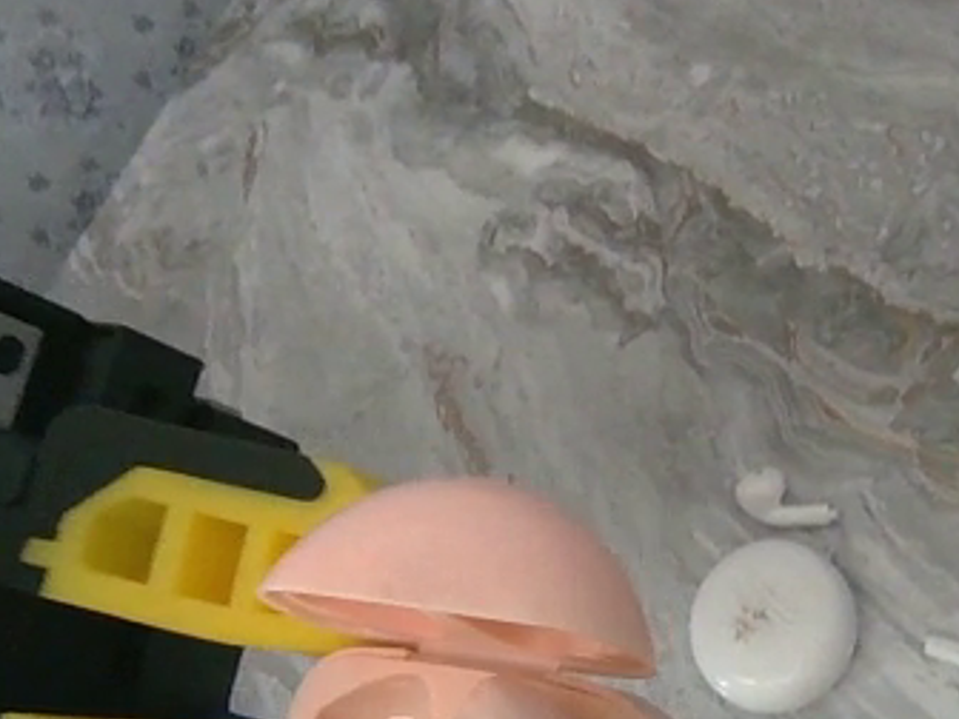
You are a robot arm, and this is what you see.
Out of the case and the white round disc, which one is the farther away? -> white round disc
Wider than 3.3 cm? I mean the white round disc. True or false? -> True.
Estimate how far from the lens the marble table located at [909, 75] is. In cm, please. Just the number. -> 38.5
